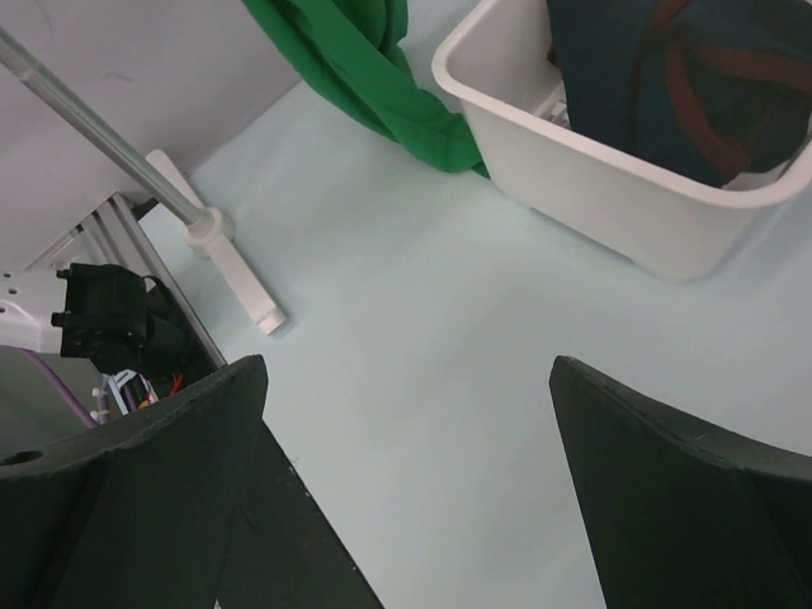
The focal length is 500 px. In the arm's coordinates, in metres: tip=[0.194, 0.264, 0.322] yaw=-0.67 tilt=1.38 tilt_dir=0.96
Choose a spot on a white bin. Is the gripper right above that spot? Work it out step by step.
White bin: at (666, 221)
Spot straight below the gripper: (520, 492)
Error right in the image ≈ 0.132 m
Error up in the image ≈ 0.161 m
Image right, in the arm's axes = (cos(yaw), sin(yaw)) = (cos(-0.67), sin(-0.67)) = (0.784, -0.621)
Image up, in the arm's axes = (-sin(yaw), cos(yaw)) = (0.621, 0.784)
Move = error right × image right + error up × image up = 0.132 × (0.784, -0.621) + 0.161 × (0.621, 0.784) = (0.203, 0.044) m
Target = tip + move = (0.194, 0.264) + (0.203, 0.044) = (0.397, 0.308) m
Distance to move = √(0.203² + 0.044²) = 0.208 m
Lined up (within 0.02 m)? 0.208 ≥ 0.02, so no
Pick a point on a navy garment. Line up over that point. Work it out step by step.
Navy garment: at (694, 88)
Spot straight below the gripper: (520, 492)
Error right in the image ≈ 0.180 m
Error up in the image ≈ 0.283 m
Image right, in the arm's axes = (cos(yaw), sin(yaw)) = (cos(-0.67), sin(-0.67)) = (0.784, -0.621)
Image up, in the arm's axes = (-sin(yaw), cos(yaw)) = (0.621, 0.784)
Move = error right × image right + error up × image up = 0.180 × (0.784, -0.621) + 0.283 × (0.621, 0.784) = (0.317, 0.110) m
Target = tip + move = (0.194, 0.264) + (0.317, 0.110) = (0.511, 0.374) m
Distance to move = √(0.317² + 0.110²) = 0.336 m
Already lined up (within 0.02 m)? 0.336 ≥ 0.02, so no
